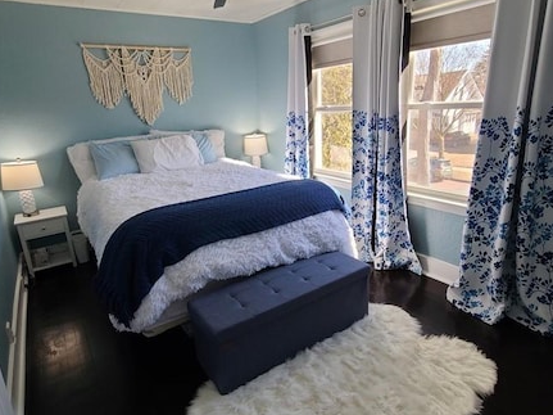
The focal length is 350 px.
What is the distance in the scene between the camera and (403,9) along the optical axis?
8.18 feet

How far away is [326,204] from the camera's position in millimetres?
2456

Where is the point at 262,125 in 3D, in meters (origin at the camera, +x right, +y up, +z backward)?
(-0.19, 1.05, -4.39)

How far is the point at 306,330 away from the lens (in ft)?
6.39

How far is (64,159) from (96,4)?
1.52 metres

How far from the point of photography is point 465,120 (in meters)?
2.60

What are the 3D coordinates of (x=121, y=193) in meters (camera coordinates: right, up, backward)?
(-1.20, 0.11, -2.60)

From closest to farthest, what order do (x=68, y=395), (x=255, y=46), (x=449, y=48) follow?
(x=68, y=395), (x=449, y=48), (x=255, y=46)

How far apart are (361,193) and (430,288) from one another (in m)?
0.94

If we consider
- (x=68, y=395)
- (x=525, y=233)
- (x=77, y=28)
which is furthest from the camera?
(x=77, y=28)

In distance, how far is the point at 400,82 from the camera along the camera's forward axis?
2629 millimetres

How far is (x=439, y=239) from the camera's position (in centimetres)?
274

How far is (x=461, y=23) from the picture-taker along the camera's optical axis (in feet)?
7.75

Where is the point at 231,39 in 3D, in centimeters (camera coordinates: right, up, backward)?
(-55, 201, -407)

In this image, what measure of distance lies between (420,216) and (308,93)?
165 centimetres

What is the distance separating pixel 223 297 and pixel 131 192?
51.4 inches

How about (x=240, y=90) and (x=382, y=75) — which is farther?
(x=240, y=90)

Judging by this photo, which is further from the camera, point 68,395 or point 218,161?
point 218,161

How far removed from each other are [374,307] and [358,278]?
43cm

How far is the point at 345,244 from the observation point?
2510 mm

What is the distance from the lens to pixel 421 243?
113 inches

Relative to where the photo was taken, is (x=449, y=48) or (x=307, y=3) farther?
(x=307, y=3)

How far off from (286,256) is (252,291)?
40 cm
